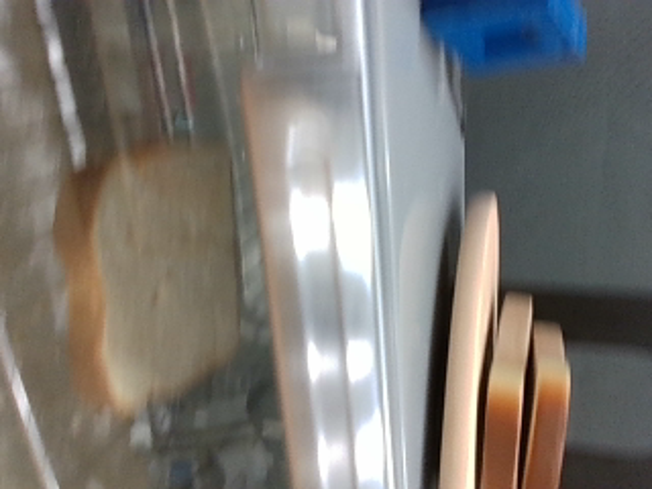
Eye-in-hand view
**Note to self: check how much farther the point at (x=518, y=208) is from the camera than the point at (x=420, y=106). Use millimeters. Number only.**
277

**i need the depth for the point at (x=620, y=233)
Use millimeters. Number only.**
467

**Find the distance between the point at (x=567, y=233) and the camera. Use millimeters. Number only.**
480

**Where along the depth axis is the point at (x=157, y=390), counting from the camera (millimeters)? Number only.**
245

